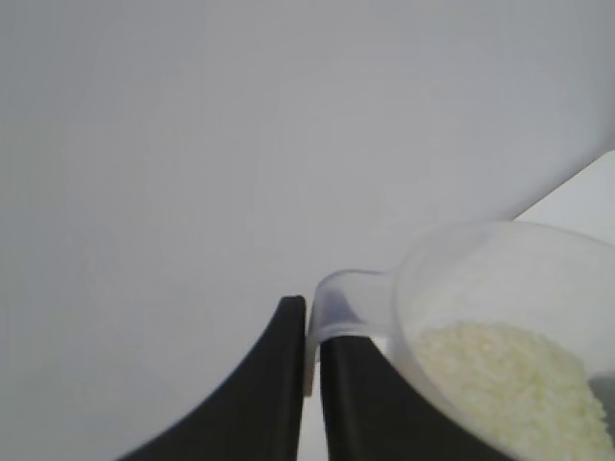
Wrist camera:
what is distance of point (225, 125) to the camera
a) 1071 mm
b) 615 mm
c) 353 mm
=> c
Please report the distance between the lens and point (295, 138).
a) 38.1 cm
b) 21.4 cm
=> a
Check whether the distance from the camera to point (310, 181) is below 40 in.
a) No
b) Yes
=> b
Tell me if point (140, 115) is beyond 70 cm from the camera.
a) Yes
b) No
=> b
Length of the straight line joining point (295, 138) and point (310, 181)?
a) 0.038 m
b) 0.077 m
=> a
